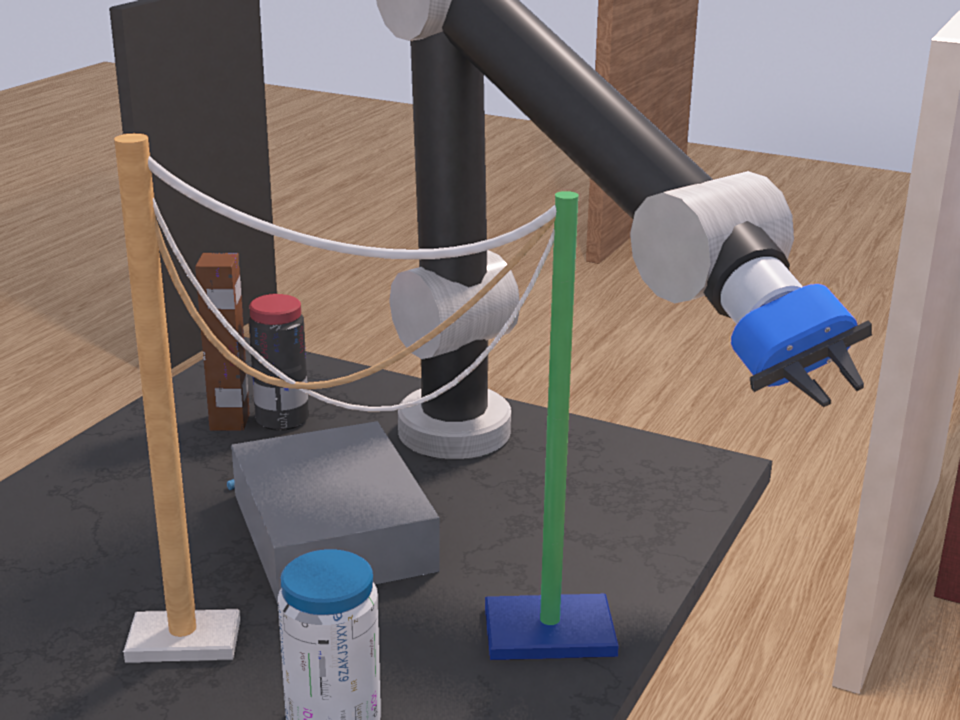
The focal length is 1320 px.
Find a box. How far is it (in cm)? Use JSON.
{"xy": [335, 502], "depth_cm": 124.8}
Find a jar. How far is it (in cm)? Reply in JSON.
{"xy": [329, 637], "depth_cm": 97.9}
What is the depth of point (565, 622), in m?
1.158
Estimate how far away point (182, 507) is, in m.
1.089
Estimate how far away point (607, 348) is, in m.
3.834
